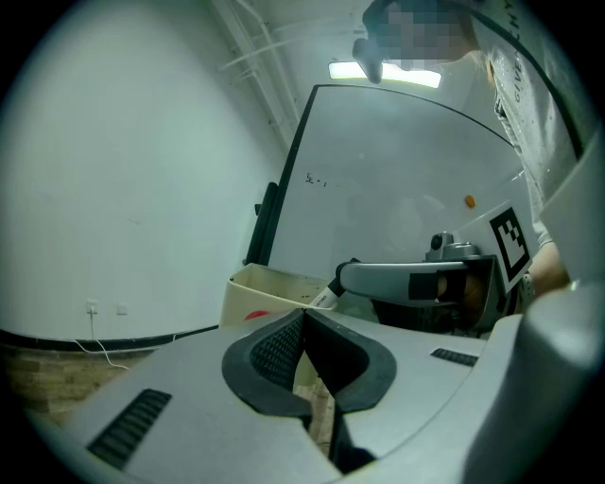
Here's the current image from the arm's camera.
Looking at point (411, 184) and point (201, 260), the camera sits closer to point (411, 184).
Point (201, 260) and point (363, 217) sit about 1.539 m from each other.
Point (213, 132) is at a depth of 1.127 m.
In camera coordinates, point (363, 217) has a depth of 0.245 m.
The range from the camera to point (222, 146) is 1.279 m.
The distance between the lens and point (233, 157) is 1.441 m.
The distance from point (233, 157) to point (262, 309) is 1.853 m.
